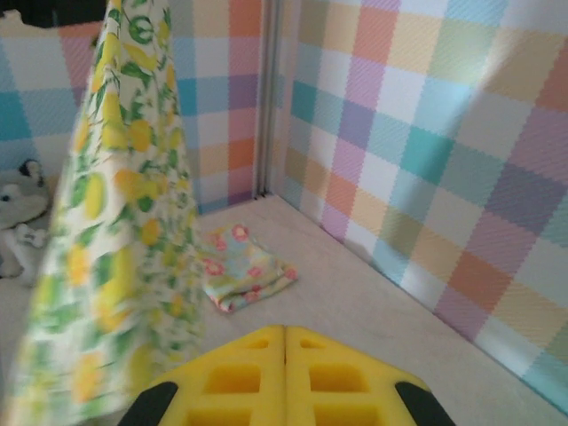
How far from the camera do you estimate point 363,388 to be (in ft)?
0.22

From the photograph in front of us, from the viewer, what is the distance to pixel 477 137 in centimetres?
55.5

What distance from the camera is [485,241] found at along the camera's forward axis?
23.26 inches

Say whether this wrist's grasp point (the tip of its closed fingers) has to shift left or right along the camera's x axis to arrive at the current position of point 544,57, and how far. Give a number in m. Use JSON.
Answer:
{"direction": "right", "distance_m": 0.351}

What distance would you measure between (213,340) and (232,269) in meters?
0.16

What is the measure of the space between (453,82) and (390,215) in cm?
28.5

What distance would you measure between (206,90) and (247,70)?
0.12m

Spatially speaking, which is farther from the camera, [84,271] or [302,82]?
[302,82]

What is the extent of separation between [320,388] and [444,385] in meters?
0.63

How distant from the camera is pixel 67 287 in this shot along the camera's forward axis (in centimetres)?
15.8

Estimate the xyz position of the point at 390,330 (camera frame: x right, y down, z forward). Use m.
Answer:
(0.213, 0.224, 0.667)

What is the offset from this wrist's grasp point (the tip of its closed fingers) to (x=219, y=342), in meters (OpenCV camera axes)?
(-0.108, 0.191, 0.523)

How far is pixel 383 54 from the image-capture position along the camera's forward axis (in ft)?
2.13

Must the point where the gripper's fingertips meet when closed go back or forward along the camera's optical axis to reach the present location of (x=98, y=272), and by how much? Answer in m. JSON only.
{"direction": "forward", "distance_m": 0.059}

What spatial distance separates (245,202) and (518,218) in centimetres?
66.0

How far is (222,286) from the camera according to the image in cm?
68.1

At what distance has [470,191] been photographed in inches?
23.16

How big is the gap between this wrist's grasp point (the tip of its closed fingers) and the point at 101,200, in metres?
0.11

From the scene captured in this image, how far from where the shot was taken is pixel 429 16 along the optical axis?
1.849 ft

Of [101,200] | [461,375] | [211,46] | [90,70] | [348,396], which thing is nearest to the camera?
[348,396]

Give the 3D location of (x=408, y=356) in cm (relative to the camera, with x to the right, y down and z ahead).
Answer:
(23.2, 25.6, 62.3)

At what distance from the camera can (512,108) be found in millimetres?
506

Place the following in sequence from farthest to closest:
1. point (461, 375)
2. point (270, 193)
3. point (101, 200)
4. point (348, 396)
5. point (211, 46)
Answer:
point (270, 193), point (211, 46), point (461, 375), point (101, 200), point (348, 396)

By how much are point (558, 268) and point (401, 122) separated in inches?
13.61

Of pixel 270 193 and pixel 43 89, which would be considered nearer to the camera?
pixel 43 89

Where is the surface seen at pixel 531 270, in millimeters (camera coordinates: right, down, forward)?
(397, 89, 546)

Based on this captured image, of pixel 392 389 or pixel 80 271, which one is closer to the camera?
pixel 392 389
